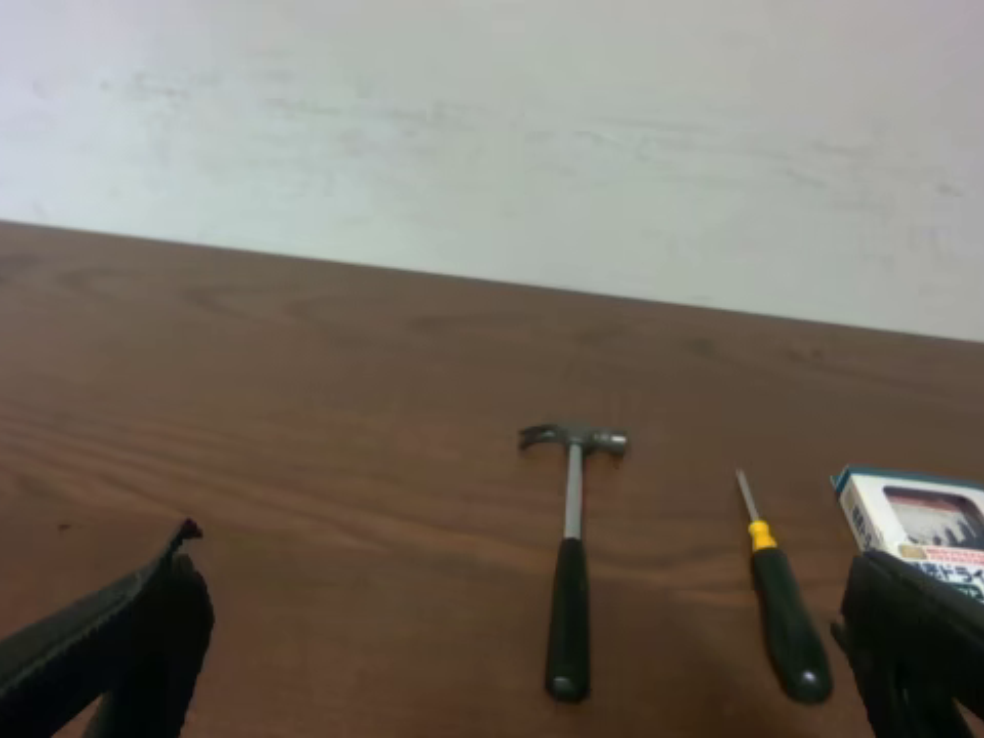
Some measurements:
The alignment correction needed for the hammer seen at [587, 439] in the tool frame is 4.0 centimeters to the right and 14.0 centimeters down.
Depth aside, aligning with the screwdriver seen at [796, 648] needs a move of 11.7 centimeters to the right and 15.5 centimeters down.
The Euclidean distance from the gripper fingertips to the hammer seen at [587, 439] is 31.8 centimeters.
